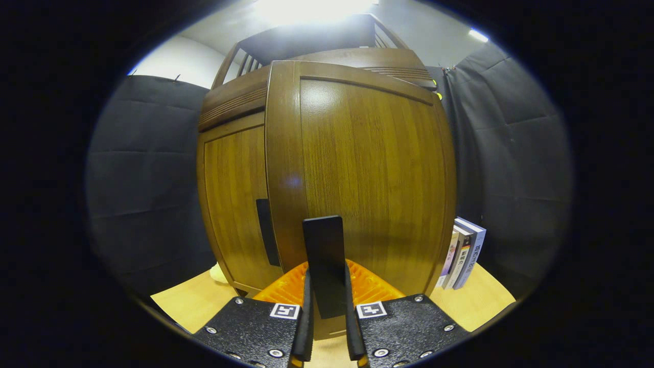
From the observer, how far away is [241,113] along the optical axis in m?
0.28

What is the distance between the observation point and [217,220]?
12.63 inches

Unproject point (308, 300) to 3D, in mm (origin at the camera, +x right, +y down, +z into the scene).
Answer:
(-12, 76, 76)

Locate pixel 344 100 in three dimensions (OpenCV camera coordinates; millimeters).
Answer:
(18, -110, 159)

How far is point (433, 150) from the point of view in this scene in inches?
7.61

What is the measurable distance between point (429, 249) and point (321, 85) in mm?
295

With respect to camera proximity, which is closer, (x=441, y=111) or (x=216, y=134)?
(x=441, y=111)

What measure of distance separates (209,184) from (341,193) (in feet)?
1.09

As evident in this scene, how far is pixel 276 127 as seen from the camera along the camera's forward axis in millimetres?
143

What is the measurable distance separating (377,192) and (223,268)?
0.46 m

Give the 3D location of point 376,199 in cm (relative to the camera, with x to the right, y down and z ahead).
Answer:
(5.4, 1.5, 17.6)

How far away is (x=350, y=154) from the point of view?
0.17 meters

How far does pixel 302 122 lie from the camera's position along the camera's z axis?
0.15 metres

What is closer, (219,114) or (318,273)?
(318,273)

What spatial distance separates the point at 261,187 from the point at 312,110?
7.67 inches

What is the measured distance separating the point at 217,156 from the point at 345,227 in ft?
1.07

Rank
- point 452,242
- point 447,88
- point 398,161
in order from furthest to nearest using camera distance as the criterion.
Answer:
point 447,88 → point 452,242 → point 398,161

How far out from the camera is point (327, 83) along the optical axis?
0.15 m

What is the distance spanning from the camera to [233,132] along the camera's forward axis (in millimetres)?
291

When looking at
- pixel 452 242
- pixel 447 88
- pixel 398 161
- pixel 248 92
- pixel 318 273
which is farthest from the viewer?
pixel 447 88

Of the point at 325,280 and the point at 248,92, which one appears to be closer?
the point at 325,280

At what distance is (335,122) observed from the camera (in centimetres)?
15.9

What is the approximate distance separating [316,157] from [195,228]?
122.7 cm
